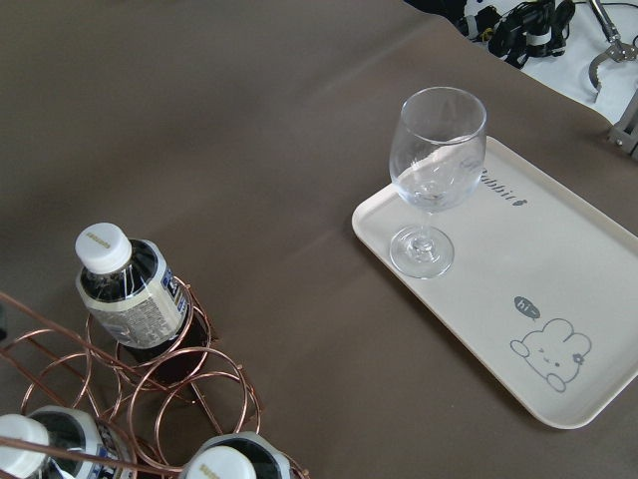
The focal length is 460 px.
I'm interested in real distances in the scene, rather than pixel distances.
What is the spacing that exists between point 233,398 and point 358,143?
35.2 cm

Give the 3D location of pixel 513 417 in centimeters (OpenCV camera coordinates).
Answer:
(17.1, 15.9, 40.8)

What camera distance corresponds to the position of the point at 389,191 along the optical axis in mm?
549

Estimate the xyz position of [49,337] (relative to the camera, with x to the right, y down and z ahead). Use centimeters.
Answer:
(-29.4, 10.8, 50.0)

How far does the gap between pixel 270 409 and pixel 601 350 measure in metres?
0.315

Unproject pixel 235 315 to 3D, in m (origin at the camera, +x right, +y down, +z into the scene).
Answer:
(-0.090, 0.083, 0.491)

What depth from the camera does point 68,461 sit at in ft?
0.829

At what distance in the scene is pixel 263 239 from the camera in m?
0.541

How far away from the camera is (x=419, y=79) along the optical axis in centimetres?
66.8

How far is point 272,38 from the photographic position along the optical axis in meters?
0.761

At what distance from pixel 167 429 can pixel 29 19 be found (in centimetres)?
84.9

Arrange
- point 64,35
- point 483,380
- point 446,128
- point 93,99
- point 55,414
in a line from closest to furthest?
point 55,414 < point 446,128 < point 483,380 < point 93,99 < point 64,35

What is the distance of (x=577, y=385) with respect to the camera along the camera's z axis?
1.363ft

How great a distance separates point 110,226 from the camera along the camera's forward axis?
29.9cm

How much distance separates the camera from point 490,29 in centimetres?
84.2

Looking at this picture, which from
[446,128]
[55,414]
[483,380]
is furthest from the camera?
[483,380]

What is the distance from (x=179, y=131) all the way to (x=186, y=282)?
0.828ft

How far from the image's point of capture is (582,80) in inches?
30.65

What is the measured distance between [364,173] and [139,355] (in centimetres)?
33.9

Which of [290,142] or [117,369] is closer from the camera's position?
[117,369]

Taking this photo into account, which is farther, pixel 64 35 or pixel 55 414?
pixel 64 35

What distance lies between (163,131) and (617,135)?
59.2 centimetres

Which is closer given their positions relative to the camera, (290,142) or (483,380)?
(483,380)
